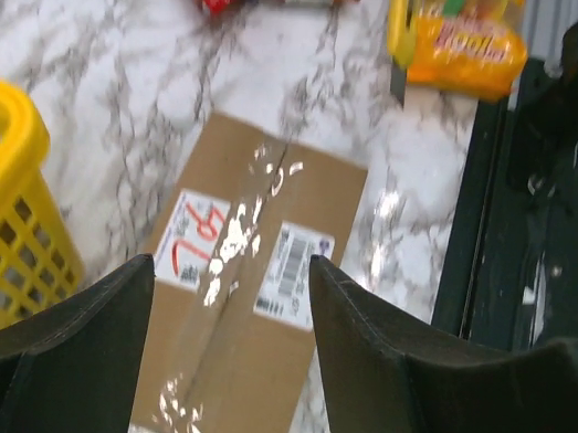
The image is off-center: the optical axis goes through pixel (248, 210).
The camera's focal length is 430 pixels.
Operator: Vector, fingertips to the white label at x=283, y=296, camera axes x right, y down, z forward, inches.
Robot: (1.3, 1.8, 6.9)
